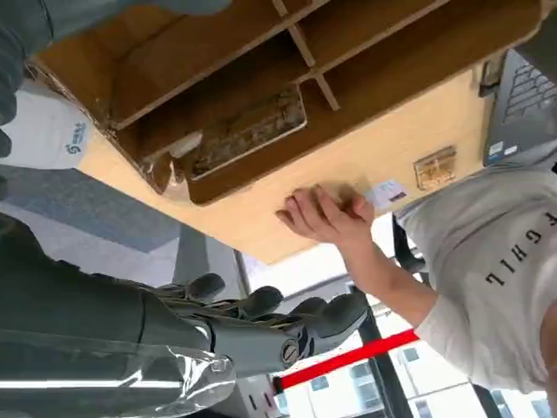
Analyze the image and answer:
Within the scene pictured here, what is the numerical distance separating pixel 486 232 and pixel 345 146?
57.0 centimetres

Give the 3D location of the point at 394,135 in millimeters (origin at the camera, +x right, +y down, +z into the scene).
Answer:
(138, -88, 454)

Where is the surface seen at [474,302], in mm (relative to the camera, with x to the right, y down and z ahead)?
(413, 198, 805)

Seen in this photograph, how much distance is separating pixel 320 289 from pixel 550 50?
3.296 m

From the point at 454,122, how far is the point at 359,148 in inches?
4.72

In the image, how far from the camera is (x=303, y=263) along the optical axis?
288.0cm

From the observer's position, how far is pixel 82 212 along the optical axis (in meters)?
1.624

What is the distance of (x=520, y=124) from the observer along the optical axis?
19.19 inches

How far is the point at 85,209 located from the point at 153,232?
388 millimetres

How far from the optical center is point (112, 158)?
358mm

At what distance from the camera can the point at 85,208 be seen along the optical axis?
1.606m

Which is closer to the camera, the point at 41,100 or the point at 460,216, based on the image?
the point at 41,100

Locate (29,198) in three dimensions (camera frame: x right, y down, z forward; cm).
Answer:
(-99.8, -4.4, 145.5)

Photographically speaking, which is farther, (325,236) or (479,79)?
(325,236)

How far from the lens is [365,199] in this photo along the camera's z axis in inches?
20.93

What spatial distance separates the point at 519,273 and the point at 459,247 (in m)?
0.134

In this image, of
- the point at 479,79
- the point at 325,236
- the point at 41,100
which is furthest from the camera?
the point at 325,236

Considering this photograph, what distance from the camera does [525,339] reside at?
742 millimetres

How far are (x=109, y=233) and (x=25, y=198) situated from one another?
438mm

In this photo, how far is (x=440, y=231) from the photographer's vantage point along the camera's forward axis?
92.6 centimetres

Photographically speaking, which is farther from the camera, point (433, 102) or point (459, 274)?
point (459, 274)

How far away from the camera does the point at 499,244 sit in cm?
82.2

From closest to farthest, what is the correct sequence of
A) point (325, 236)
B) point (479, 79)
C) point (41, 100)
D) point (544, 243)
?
point (41, 100) < point (479, 79) < point (325, 236) < point (544, 243)
